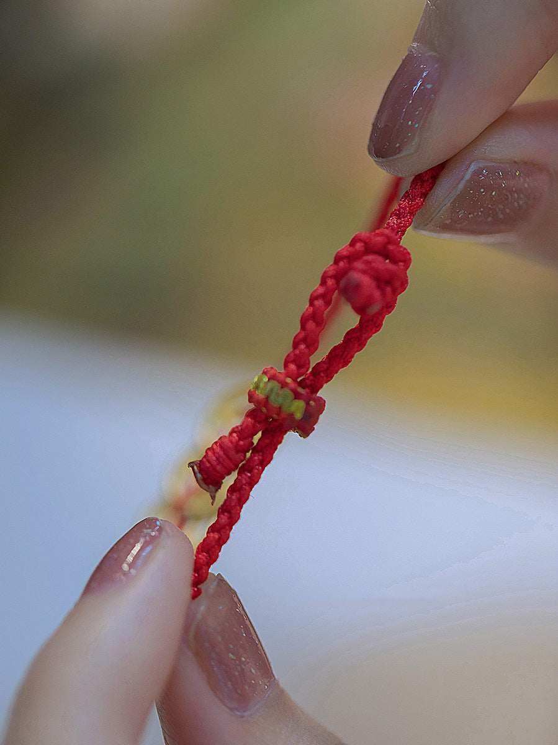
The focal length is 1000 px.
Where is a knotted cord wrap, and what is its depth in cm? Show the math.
Position in the image: (297, 379)
Endpoints: (192, 596), (442, 164)
Span in the image = sqrt((442 - 192)^2 + (596 - 164)^2) = 499 px
True span: about 4.9 cm
Distance from the camera = focal length * true span / span in the image = 1000 * 4.9 / 499 = 9.8 cm
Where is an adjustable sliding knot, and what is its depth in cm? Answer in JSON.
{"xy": [375, 272], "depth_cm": 9.4}
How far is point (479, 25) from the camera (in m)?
0.099
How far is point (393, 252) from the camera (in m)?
0.097
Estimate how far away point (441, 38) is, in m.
0.101
